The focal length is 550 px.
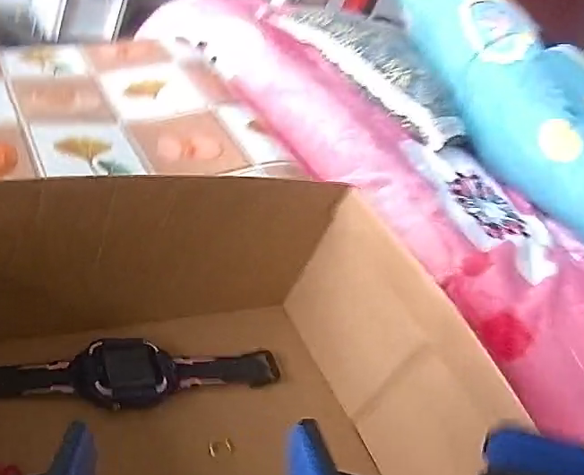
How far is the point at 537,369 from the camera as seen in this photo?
43.3 cm

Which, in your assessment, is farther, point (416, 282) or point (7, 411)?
point (416, 282)

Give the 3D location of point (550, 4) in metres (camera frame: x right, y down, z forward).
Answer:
(1.486, -1.320, 2.665)

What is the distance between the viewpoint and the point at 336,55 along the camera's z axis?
711 millimetres

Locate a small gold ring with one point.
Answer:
(222, 445)

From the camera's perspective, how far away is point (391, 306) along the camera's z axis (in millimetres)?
323

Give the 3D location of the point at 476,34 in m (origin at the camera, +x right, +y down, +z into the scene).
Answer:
(0.275, -0.294, 0.733)

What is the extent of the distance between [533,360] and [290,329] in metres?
0.220

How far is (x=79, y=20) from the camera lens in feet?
5.597

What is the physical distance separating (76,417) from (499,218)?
540 mm

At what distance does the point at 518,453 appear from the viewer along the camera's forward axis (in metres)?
0.176

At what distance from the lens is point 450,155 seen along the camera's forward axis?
722 millimetres

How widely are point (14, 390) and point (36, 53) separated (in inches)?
18.14

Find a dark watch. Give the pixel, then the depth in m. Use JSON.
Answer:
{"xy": [101, 372], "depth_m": 0.281}

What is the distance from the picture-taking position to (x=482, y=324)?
457 mm

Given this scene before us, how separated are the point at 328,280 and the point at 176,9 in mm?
551

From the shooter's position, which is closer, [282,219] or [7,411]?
[7,411]

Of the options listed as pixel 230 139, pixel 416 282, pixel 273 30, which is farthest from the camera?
pixel 273 30

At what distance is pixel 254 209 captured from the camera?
1.048ft
